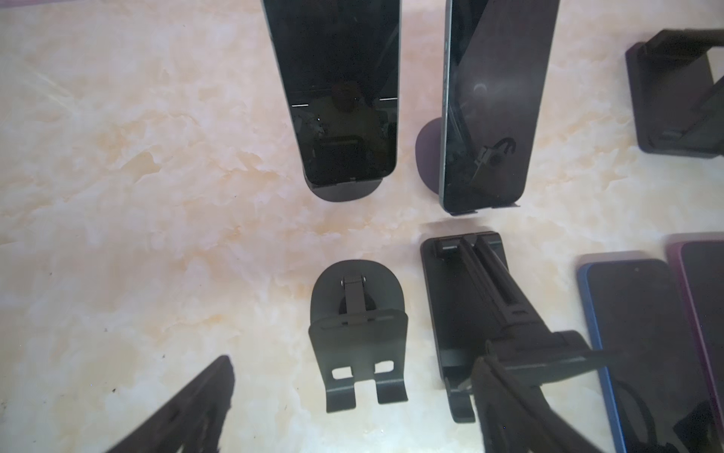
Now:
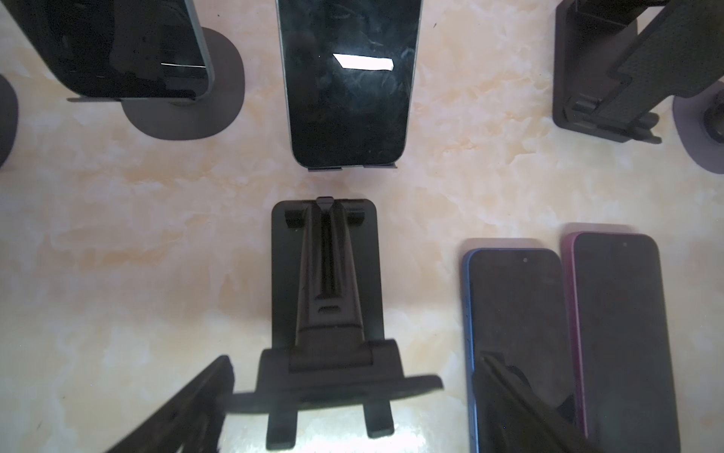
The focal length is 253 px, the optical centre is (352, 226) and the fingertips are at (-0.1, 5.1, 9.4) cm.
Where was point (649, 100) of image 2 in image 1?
out of view
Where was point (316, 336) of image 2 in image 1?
[519, 330]
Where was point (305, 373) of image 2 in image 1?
[527, 351]
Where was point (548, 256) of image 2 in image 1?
[658, 265]
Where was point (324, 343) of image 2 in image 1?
[528, 333]
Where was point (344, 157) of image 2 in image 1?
[479, 202]
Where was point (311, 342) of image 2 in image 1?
[518, 334]
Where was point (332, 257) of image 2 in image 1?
[497, 277]
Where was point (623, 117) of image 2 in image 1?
[709, 139]
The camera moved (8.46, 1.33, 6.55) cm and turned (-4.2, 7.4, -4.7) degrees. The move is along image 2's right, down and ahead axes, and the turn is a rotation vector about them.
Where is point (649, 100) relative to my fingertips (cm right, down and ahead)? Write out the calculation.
Same point in image 1: out of view, so can't triangulate
Depth by eye ≈ 18.0 cm
Right of the camera ≈ 21.2 cm
Down from the camera ≈ -8.4 cm
Offset = (right, down, depth) − fingertips = (21.2, -8.4, 18.0) − (-0.1, 5.1, 9.4) = (21.3, -13.5, 8.6) cm
Would closing now pinch that exact spot? no
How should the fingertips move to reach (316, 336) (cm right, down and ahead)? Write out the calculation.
Same point in image 1: (519, 330)
Lens distortion: small
Without the rotation = (519, 330) rotated by (4.2, -7.4, 4.7) degrees = (465, 313)
Disparity in x = 465 − 316 = 149 px
Pixels from centre = 465 − 352 = 113 px
Depth = (focal length × move right − pixels from centre × move ahead) ÷ disparity = (253 × 8.46 − 113 × 6.55) ÷ 149 = (2140.38 − 740.15) ÷ 149 = 1400.23 ÷ 149 = 9.4 cm
Right of the camera ≈ -1.3 cm
Down from the camera ≈ 3.8 cm
Offset = (right, down, depth) − fingertips = (-1.3, 3.8, 9.4) − (-0.1, 5.1, 9.4) = (-1.2, -1.3, 0.0) cm
Would closing now pinch that exact spot? maybe
